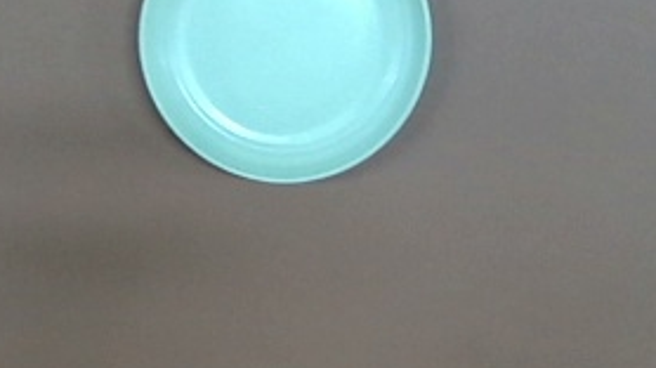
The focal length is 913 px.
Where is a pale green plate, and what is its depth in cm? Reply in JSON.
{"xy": [286, 34], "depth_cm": 63.5}
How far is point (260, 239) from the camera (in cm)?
66.6
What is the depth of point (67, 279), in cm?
67.0
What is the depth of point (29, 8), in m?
0.64
